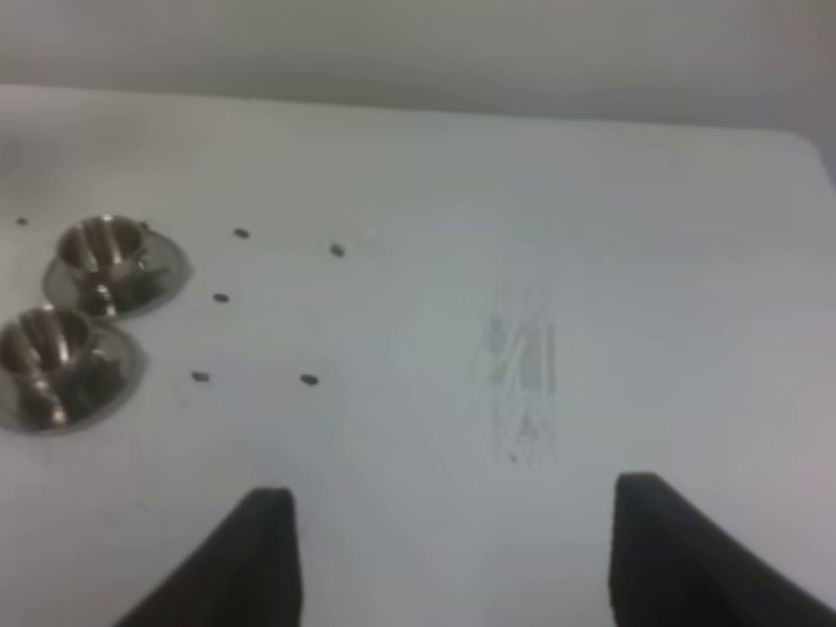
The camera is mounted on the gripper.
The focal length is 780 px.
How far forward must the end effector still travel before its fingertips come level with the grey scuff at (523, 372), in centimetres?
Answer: Approx. 37.6 centimetres
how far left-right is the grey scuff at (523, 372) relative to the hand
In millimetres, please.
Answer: Right by 69 millimetres
